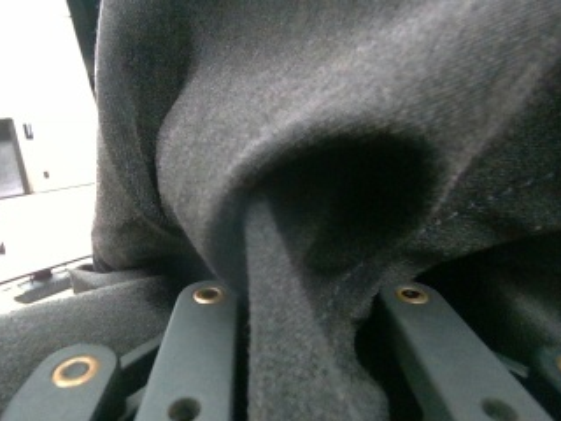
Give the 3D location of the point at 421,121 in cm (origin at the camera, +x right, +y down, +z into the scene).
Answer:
(2.3, -1.5, 6.5)

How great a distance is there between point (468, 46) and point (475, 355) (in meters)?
0.050

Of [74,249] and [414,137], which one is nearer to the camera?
[414,137]

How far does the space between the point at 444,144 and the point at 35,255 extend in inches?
73.90

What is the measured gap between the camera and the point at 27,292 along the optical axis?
1.481 meters

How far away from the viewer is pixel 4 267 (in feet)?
4.847

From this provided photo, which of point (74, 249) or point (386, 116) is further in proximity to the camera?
point (74, 249)

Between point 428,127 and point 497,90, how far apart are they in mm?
13

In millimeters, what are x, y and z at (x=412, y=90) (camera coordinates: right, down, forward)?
(22, -20, 65)

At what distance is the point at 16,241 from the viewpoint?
1514 millimetres

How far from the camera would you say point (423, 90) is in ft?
0.212

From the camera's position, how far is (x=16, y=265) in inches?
59.59

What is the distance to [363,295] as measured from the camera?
3.16 inches

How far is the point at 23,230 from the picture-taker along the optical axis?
1539mm

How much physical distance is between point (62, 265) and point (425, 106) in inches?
76.02

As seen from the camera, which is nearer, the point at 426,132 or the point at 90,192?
the point at 426,132

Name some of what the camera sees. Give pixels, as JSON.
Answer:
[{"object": "garment", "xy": [302, 334]}]

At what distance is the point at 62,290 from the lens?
1507 millimetres
